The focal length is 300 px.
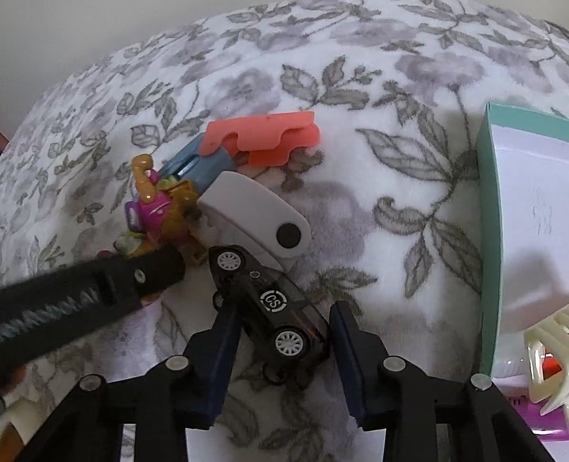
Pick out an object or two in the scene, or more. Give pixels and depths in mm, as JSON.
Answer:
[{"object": "black toy car", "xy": [272, 310], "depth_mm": 105}, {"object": "teal box", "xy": [489, 227], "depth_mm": 107}]

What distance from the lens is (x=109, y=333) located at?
157 mm

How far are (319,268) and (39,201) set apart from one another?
328mm

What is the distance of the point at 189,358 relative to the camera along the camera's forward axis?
0.256 feet

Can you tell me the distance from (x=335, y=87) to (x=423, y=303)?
0.153m

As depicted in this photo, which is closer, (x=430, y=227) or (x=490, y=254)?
(x=490, y=254)

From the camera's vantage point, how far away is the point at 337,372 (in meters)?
0.117

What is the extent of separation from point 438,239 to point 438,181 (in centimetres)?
3.3

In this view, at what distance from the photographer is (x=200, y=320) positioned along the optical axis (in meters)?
0.145

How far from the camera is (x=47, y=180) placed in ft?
0.900

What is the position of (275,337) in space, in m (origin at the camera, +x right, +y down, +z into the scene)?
(-0.003, 0.037, 0.100)

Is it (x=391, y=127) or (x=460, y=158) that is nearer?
(x=460, y=158)

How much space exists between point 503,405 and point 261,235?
0.100 m

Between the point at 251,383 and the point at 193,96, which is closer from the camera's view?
the point at 251,383

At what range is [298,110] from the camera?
189 mm

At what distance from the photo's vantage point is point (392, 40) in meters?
0.198

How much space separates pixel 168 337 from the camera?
146 mm

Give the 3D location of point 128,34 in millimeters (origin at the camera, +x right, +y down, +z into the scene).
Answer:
(-274, -347, 386)
